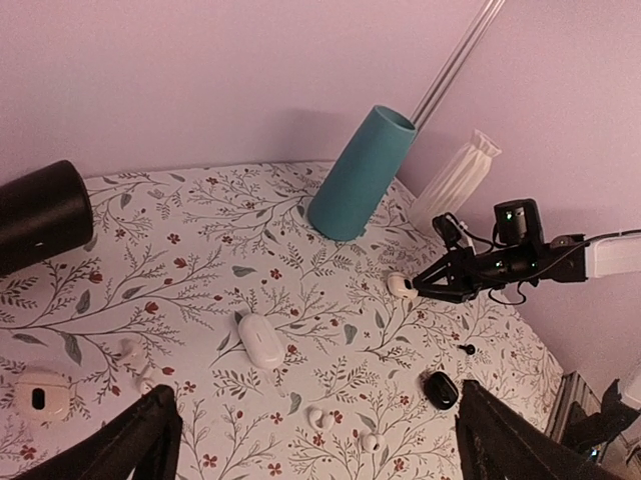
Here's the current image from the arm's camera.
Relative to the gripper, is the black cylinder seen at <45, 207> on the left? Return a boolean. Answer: true
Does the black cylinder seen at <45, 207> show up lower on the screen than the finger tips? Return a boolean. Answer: false
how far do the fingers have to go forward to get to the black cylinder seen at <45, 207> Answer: 7.2 inches
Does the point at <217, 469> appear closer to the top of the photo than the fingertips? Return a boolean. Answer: false
